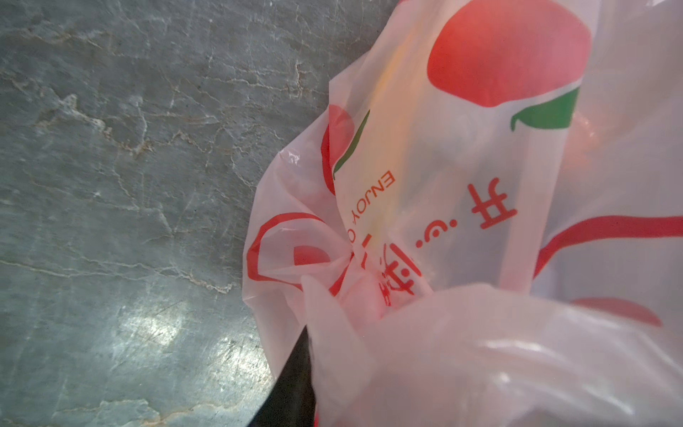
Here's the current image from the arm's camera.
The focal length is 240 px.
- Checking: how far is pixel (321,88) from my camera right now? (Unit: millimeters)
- around 155mm
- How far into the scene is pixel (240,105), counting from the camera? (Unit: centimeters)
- around 13.8cm
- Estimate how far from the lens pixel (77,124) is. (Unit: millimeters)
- around 112mm
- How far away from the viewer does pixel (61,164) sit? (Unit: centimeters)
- around 11.0cm
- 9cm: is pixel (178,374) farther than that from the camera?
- yep
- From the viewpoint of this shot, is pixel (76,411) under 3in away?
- nope
